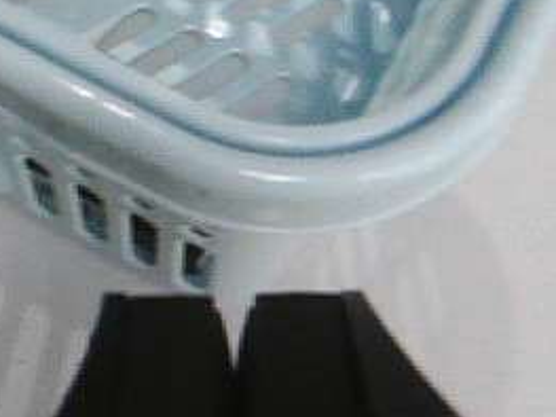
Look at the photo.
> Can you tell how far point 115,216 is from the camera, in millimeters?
324 mm
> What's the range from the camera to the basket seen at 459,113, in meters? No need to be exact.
0.21 m
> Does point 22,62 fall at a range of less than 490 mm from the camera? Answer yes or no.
Yes
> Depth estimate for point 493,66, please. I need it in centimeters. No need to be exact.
22 cm
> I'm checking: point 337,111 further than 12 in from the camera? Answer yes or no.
Yes
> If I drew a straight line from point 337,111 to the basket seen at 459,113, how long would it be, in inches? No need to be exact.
8 in
